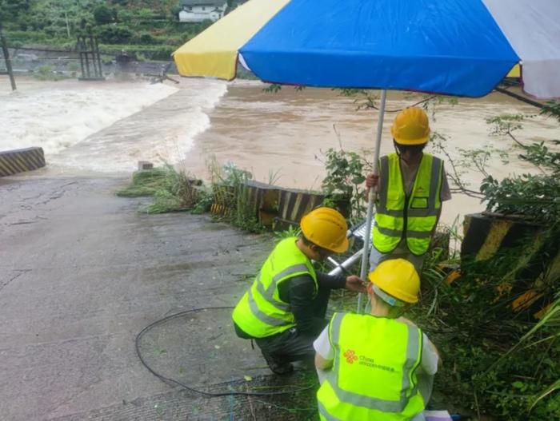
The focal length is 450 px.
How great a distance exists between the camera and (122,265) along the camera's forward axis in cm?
481

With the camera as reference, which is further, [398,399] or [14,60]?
[14,60]

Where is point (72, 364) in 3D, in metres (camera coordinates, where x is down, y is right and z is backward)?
(1.03, -1.39, -3.02)

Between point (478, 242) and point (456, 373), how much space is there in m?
1.27

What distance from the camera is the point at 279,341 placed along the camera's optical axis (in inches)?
105

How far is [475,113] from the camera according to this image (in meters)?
23.5

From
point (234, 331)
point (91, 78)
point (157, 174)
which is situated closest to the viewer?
point (234, 331)

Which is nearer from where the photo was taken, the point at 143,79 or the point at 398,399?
the point at 398,399

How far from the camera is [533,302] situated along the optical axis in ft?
9.73

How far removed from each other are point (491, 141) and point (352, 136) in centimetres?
521

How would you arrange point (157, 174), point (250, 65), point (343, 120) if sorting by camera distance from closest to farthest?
point (250, 65) < point (157, 174) < point (343, 120)

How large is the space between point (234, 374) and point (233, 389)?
157mm

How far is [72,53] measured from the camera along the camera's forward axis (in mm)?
50406

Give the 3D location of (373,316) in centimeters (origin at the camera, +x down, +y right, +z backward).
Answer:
(43, 37, -180)

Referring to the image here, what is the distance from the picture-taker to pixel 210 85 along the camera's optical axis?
135 feet

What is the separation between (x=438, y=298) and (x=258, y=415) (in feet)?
5.39

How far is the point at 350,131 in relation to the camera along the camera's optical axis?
1920 cm

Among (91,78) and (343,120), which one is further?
(91,78)

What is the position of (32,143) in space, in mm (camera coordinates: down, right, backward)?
(-2547, -9386, -17094)

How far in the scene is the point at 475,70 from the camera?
1863 millimetres

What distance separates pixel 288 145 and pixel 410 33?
14618 mm

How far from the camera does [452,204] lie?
9836 millimetres

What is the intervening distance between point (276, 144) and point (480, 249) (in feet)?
44.2
